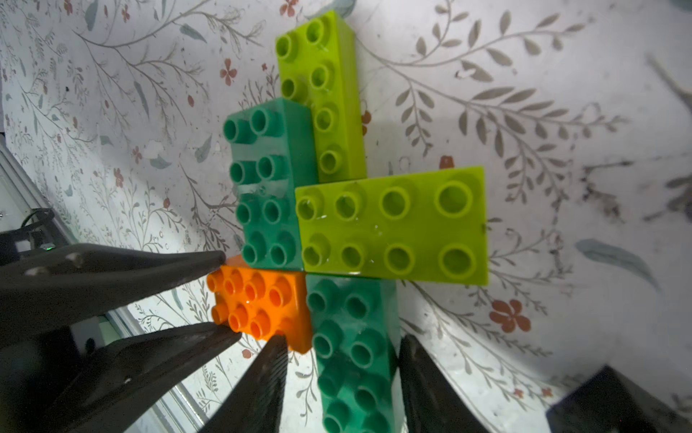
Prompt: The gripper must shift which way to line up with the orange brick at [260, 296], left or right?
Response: Left

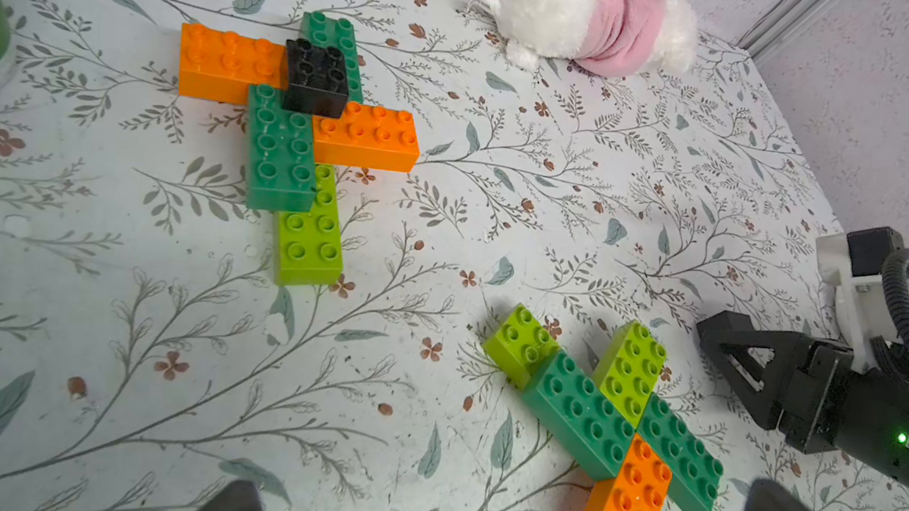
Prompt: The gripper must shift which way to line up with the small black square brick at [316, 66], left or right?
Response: Left

